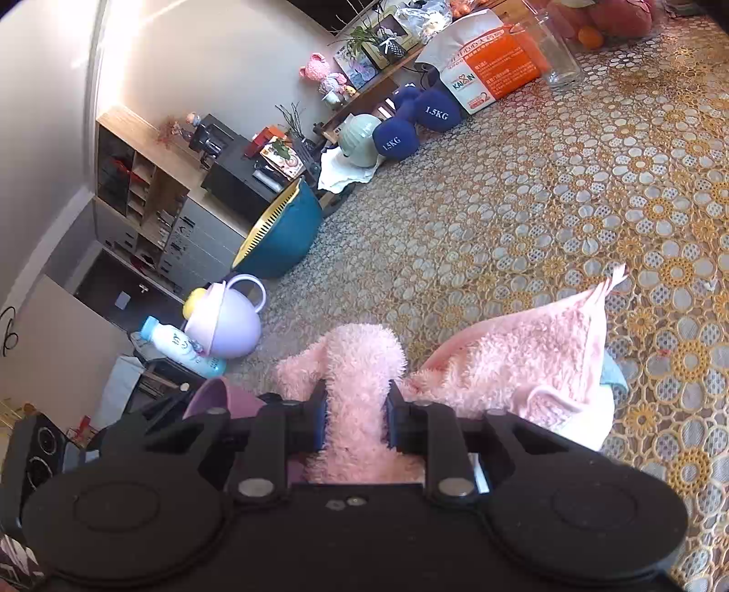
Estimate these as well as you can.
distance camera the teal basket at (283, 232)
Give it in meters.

0.485 m.

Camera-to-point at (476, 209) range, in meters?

0.264 m.

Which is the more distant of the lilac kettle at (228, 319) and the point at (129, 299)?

The point at (129, 299).

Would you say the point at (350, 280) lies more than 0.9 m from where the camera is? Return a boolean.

False

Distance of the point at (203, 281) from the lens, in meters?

4.216 m.

